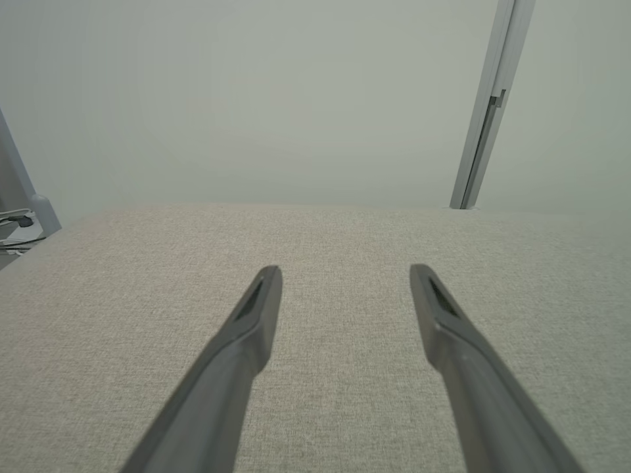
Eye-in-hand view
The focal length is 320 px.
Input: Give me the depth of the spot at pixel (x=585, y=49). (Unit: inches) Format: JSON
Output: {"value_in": 20.6}
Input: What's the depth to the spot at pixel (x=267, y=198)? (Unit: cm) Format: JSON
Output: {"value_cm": 74.2}
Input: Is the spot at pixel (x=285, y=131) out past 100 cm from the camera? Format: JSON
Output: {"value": false}
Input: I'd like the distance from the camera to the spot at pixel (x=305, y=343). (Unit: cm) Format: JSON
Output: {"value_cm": 23.8}
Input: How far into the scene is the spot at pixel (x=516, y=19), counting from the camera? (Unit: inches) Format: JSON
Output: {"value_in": 20.0}
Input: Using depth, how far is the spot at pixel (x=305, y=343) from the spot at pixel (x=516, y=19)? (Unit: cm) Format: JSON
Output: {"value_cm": 63.8}
